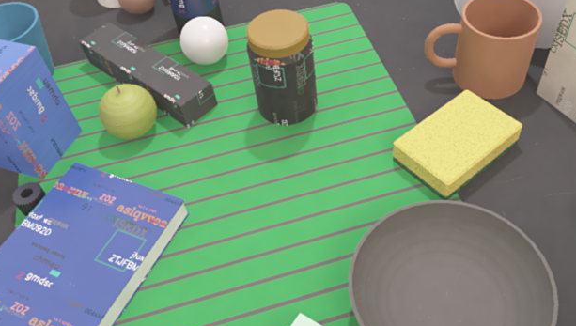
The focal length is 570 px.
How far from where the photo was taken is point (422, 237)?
500 mm

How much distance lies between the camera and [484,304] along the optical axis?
466 mm

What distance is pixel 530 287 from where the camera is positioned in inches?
17.84

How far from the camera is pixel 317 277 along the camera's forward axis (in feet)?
1.647

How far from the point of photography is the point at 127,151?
2.039ft

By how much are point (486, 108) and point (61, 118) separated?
445mm

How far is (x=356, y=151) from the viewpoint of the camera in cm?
59.0

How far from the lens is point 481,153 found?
0.536 m

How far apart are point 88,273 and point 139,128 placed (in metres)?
0.169

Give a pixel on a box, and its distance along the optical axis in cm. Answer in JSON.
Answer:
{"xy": [150, 73], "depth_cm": 64.7}

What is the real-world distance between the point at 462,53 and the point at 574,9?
118 mm

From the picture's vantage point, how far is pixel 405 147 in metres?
0.550

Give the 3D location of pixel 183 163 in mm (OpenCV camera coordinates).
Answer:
(-110, 0, 603)

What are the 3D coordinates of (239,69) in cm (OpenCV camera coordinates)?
(-5.9, -11.4, 69.1)

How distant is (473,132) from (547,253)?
13.3cm
